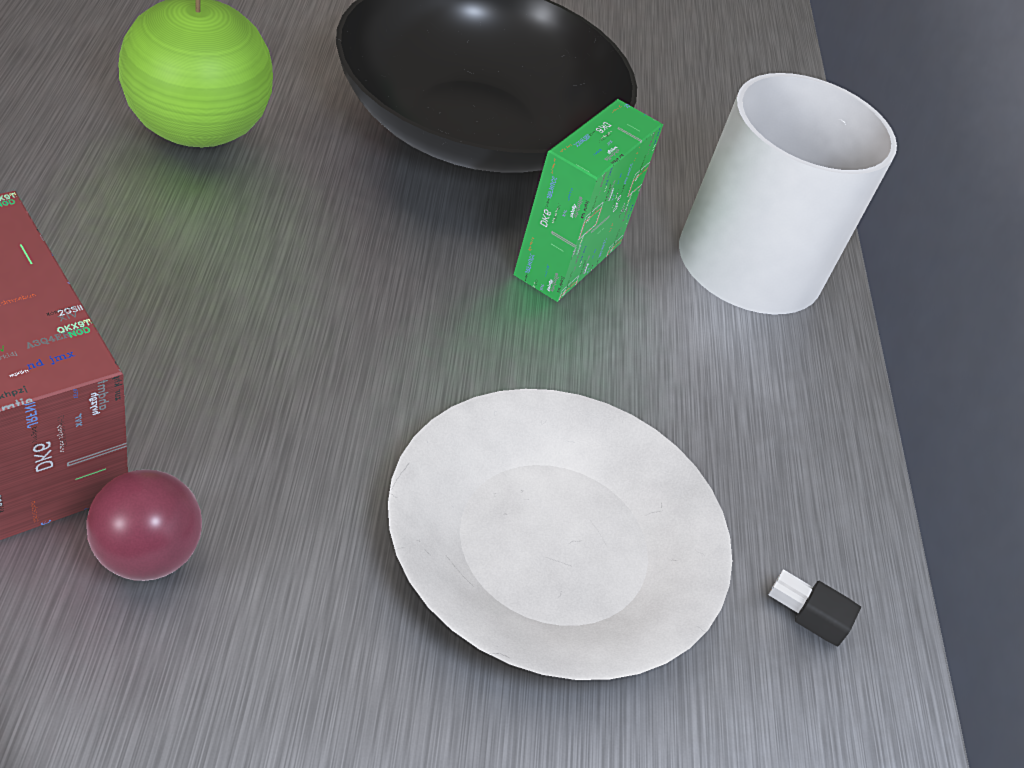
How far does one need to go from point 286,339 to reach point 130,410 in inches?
3.28

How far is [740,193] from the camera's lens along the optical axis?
61.3 centimetres

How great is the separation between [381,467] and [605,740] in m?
0.155

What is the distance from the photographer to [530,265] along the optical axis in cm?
62.0

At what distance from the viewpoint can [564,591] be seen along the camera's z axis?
0.496 m

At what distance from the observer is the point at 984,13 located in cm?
119.3

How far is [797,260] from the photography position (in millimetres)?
626

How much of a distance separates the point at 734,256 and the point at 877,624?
0.212 meters

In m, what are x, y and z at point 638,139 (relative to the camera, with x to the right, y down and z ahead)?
(0.064, -0.124, 0.594)

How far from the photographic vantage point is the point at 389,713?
1.467 ft

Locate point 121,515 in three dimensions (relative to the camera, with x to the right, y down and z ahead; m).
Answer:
(-0.145, 0.049, 0.435)

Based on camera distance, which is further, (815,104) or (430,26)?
(430,26)

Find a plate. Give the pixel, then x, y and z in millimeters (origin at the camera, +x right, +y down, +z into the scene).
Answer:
(560, 534), at (21, 66, 516)

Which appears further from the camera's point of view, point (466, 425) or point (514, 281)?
point (514, 281)

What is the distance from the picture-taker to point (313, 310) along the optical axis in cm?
58.3

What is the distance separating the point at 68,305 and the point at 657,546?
0.265 metres

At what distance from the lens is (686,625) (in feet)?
1.580

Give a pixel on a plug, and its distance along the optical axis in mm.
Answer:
[817,607], 505 mm
